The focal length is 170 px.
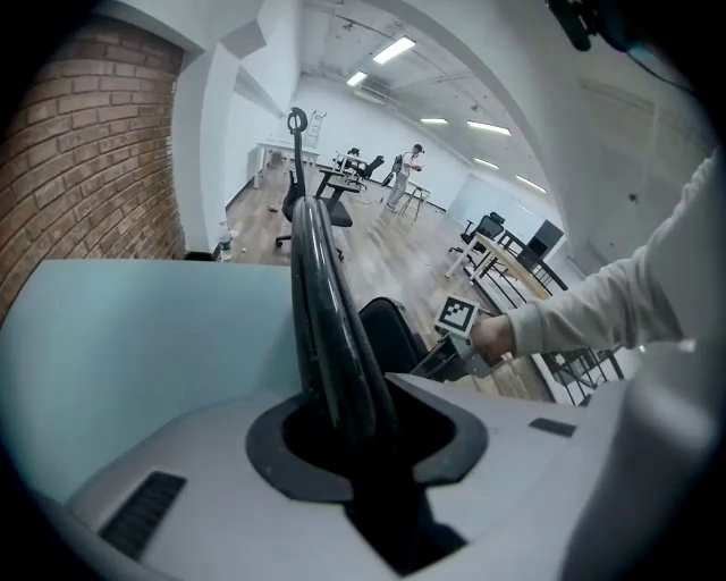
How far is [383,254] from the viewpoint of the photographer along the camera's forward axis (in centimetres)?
221.1

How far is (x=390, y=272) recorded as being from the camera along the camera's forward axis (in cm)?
195.4

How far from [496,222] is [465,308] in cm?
384.7

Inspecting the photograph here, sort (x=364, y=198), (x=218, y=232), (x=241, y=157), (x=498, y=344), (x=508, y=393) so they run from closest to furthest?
(x=498, y=344), (x=218, y=232), (x=508, y=393), (x=241, y=157), (x=364, y=198)

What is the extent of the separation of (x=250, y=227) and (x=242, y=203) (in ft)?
2.436

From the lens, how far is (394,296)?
65.53 inches

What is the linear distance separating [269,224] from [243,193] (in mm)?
1162

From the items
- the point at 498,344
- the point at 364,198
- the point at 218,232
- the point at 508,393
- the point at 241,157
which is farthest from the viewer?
the point at 364,198

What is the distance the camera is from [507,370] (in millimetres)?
1492

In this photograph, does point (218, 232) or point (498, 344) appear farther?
point (218, 232)

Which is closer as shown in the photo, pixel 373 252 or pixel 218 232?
pixel 218 232

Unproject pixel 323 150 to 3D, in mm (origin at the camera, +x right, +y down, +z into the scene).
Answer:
(-1400, -5089, 5122)

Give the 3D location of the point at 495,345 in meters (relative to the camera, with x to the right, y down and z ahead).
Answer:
(0.233, 0.097, 0.250)

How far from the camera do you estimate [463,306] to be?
284 mm

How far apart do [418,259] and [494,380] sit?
1858 mm

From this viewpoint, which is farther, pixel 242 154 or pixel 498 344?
pixel 242 154

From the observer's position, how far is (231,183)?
1682 millimetres

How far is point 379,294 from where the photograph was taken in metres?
1.608

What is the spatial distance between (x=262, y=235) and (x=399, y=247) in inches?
74.09

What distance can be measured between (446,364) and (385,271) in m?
1.676

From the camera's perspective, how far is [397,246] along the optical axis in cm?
255.1

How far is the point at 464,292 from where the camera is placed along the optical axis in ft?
7.655

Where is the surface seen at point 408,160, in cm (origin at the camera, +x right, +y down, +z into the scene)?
(104.9, -294.7, 326.9)
